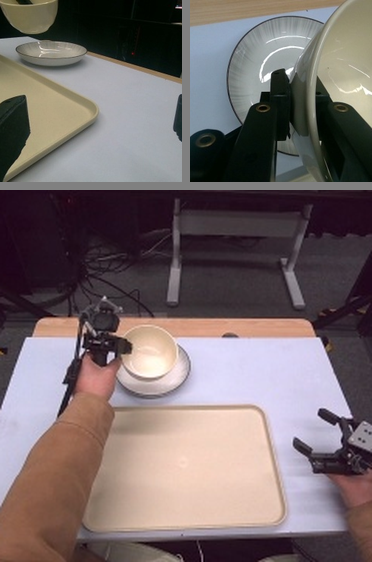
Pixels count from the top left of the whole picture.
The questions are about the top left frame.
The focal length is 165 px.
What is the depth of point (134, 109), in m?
0.248
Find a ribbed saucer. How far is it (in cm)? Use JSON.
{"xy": [51, 52], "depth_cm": 47.4}
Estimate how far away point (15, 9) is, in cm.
31.3
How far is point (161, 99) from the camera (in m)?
0.281
